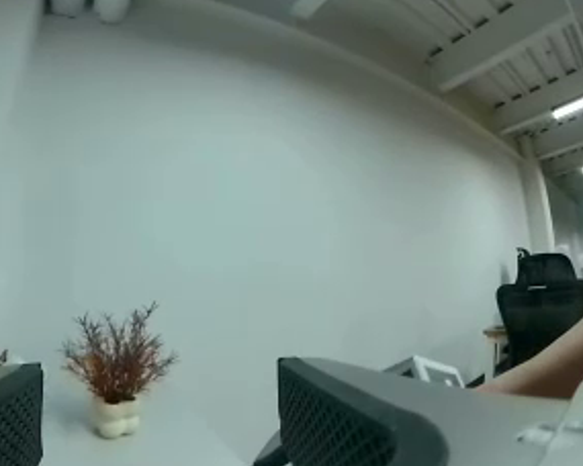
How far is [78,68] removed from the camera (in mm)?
995

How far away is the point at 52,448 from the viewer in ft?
1.304

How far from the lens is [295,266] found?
1.596m

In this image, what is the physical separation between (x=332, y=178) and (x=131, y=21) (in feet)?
4.436

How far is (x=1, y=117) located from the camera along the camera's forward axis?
64.8cm

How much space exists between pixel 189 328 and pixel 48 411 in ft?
2.403

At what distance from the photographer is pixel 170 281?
1198mm

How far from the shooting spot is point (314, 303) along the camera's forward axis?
1.656 metres

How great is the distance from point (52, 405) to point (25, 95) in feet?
3.869

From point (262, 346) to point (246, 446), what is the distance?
0.504 m

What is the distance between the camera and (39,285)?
0.868 meters

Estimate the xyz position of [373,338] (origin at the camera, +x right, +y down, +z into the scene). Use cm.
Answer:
(50.0, 61.0, 192.9)

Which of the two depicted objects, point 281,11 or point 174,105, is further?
point 281,11

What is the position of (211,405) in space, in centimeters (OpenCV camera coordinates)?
(-29.6, 77.5, 128.2)

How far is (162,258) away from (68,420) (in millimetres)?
749

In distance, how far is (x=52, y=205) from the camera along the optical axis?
0.911 metres

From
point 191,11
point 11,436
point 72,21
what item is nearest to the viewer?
point 11,436

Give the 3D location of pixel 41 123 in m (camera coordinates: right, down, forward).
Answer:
(-0.948, -0.441, 0.890)

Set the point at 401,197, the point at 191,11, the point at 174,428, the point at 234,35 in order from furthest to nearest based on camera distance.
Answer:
1. the point at 401,197
2. the point at 234,35
3. the point at 191,11
4. the point at 174,428

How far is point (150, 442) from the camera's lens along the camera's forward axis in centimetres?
53.1

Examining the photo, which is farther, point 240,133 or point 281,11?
point 281,11

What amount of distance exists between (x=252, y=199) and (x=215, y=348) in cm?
69.8

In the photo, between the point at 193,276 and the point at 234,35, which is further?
the point at 234,35
